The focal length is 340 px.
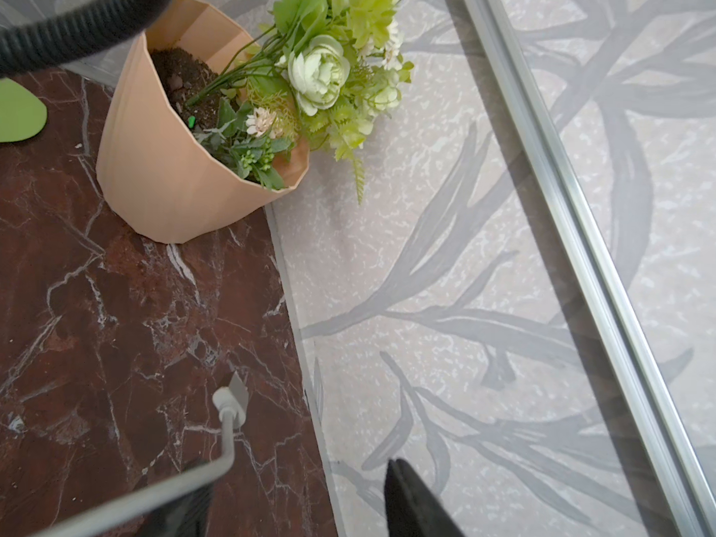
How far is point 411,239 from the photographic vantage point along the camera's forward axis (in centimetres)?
50.3

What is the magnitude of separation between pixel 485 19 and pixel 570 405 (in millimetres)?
412

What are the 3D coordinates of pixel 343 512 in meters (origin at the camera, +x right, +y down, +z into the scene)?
(-0.026, 0.352, 0.523)

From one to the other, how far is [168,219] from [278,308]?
0.238 m

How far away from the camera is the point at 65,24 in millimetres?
73

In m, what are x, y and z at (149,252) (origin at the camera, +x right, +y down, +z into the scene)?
(-0.255, -0.018, 0.380)

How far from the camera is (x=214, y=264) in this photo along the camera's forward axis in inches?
18.00

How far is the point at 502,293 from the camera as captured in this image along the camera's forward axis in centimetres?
44.5

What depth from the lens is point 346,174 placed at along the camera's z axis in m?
0.557

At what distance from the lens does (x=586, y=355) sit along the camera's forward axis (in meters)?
0.405

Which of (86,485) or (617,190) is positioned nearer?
(86,485)

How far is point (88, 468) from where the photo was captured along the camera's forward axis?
26.6 centimetres

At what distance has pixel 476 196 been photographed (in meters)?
0.462

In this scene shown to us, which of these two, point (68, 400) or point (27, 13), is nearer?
point (68, 400)

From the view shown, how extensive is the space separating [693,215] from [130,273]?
556 mm

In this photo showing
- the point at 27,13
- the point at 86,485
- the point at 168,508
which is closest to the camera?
the point at 168,508

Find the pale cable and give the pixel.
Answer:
(135, 498)

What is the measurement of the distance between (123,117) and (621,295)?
47.4 centimetres
